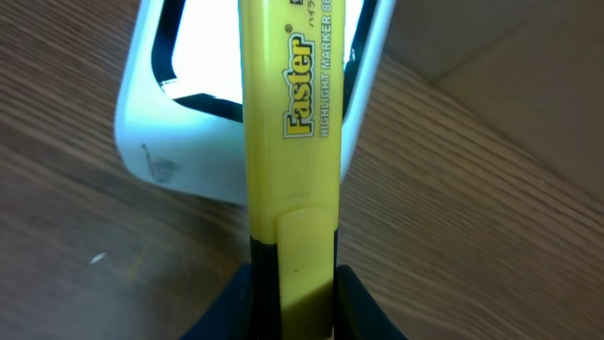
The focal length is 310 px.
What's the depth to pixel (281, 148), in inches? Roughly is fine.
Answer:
3
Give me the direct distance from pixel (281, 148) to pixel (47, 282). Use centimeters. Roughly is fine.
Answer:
14
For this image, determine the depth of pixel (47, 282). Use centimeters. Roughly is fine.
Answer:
13
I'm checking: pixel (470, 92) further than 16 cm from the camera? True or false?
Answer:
true
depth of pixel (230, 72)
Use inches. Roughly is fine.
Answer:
4
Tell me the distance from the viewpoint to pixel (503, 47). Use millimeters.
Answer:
183
